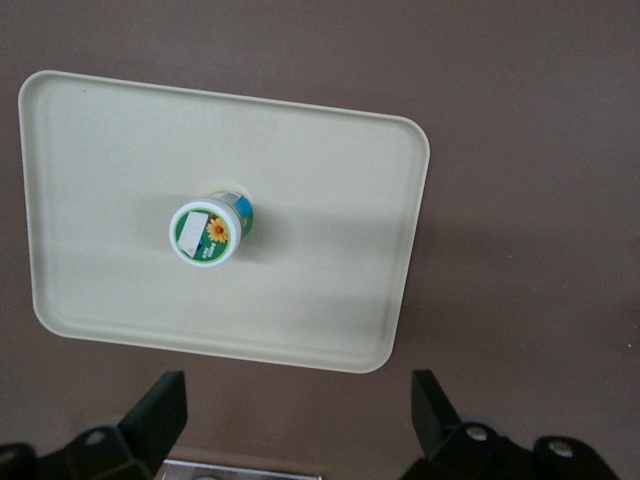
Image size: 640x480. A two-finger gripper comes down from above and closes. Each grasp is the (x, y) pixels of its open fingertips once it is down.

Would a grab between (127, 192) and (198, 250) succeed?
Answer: No

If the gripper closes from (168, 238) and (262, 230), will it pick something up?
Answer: Yes

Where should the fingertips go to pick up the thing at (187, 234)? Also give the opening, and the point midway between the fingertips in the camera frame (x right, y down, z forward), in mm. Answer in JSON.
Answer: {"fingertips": [[185, 191], [241, 260]], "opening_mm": 76, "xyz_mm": [-96, -12, 335]}

